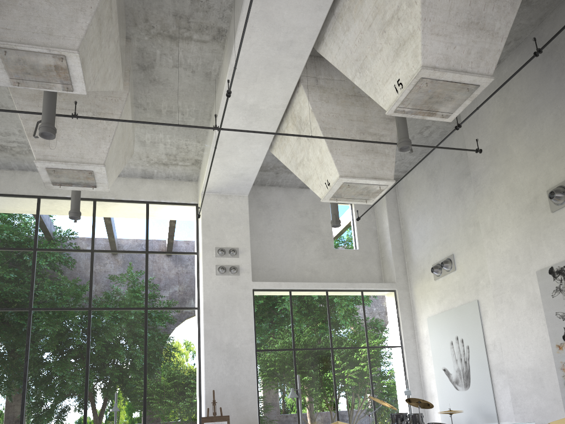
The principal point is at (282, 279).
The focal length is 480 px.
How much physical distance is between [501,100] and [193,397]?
2036cm

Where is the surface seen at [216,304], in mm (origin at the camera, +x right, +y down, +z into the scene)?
(-1830, 694, 13452)

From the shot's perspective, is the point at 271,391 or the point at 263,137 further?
the point at 271,391

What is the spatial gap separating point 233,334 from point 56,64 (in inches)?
340

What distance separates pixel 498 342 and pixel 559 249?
9.83 feet

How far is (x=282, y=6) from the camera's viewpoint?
786cm

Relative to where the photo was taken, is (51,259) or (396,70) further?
(51,259)

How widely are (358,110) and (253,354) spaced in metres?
6.91

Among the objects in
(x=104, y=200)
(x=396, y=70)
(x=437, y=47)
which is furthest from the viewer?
(x=104, y=200)

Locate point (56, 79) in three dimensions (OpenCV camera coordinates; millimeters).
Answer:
(-2859, -2525, 6133)

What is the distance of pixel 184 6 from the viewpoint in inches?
341

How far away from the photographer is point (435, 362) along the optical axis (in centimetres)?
1371

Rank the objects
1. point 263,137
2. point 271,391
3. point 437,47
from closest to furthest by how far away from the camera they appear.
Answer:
point 437,47 → point 263,137 → point 271,391

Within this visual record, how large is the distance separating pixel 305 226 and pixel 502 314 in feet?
23.0

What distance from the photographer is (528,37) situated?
9.87 m

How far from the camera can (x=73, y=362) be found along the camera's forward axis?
983 inches

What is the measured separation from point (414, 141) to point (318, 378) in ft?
63.5

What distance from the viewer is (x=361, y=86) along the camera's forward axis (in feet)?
26.7

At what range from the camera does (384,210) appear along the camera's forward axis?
15.9m

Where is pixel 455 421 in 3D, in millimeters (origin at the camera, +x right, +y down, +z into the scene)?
(4557, 3740, 12767)

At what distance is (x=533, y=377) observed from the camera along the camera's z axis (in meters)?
9.64

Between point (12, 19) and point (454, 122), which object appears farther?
point (454, 122)

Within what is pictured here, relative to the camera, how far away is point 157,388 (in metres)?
24.6
